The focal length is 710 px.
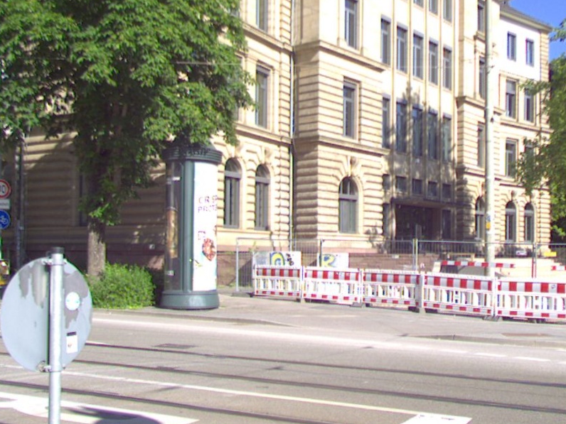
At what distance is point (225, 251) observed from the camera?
98.5 feet

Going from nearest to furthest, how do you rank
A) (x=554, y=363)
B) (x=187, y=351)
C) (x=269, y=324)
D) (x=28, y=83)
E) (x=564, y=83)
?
1. (x=554, y=363)
2. (x=187, y=351)
3. (x=269, y=324)
4. (x=28, y=83)
5. (x=564, y=83)

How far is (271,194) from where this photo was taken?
111ft

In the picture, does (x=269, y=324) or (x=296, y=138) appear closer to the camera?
(x=269, y=324)

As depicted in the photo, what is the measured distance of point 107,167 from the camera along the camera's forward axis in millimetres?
21463

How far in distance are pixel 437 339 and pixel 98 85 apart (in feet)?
33.0

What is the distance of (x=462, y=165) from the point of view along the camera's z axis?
45.0 meters

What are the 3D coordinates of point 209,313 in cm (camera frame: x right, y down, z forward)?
(-196, 267, 1915)

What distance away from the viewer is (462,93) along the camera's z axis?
45387mm

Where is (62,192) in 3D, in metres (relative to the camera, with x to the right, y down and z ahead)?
(-9.03, -0.76, 29.69)

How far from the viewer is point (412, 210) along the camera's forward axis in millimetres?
42196

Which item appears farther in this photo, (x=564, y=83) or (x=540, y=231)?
(x=540, y=231)

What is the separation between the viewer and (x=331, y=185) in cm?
3475

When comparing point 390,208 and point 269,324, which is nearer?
point 269,324

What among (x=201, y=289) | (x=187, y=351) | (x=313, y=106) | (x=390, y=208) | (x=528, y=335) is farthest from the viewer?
(x=390, y=208)

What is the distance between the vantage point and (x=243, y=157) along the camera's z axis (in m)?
31.7

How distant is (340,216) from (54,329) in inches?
885

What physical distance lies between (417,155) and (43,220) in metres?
22.3

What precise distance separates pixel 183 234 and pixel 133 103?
362 centimetres

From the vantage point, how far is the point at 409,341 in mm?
13210

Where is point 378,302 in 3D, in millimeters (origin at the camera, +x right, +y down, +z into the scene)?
(2835, 2607, 20660)

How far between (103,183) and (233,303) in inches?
212

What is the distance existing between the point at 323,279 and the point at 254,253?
6400mm
